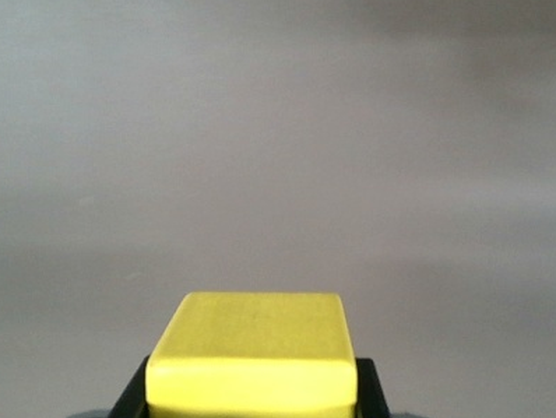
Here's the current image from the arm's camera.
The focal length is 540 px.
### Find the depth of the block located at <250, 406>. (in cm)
14.0

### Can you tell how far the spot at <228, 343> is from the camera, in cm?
15.1

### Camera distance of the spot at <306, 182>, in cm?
41.0

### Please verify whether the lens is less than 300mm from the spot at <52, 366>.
no

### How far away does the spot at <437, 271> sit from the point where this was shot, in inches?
16.4

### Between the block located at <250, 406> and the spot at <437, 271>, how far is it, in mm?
306

